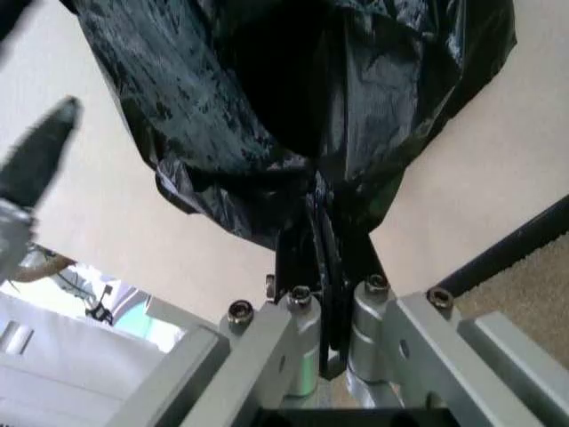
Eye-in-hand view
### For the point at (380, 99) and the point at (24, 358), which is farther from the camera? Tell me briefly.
The more distant is the point at (24, 358).

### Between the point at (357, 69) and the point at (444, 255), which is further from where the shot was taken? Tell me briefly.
The point at (444, 255) is farther.

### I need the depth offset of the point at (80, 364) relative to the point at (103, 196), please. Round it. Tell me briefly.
The gap is 0.51 m.

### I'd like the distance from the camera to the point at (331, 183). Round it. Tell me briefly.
0.13 m.

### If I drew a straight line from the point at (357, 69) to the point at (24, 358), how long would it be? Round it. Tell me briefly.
About 1.24 m.

